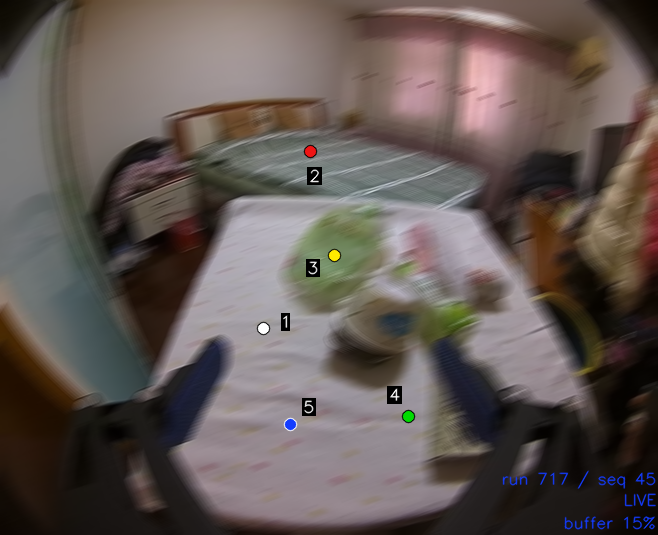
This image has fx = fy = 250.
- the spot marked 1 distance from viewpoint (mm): 300
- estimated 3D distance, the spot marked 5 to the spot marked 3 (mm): 228
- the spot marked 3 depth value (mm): 357
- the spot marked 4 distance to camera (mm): 216
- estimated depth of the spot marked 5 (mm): 208
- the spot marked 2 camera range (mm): 1930
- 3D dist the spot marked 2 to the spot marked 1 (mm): 1943
